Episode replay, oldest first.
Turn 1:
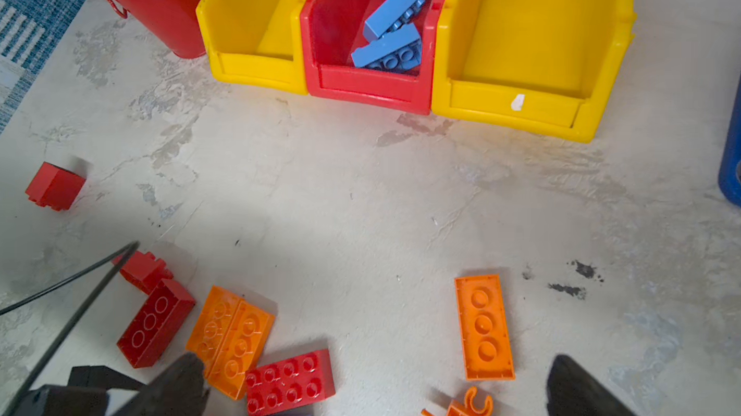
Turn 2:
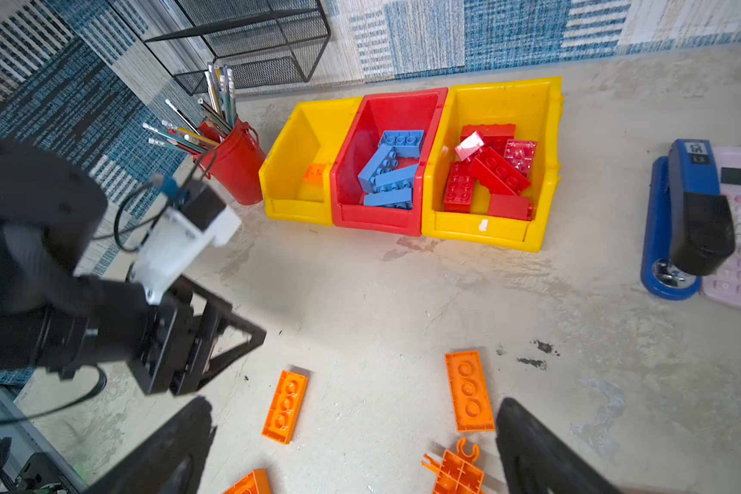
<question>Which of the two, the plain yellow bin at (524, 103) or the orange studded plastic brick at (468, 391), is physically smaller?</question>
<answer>orange studded plastic brick</answer>
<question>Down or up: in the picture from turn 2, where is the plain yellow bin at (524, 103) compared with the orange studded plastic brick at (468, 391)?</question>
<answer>up</answer>
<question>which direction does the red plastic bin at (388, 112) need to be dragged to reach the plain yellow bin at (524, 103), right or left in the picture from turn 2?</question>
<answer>right</answer>
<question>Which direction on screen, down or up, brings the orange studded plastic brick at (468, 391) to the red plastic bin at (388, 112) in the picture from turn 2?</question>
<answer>up</answer>
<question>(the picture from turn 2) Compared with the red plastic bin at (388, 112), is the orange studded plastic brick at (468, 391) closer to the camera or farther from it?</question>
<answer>closer</answer>
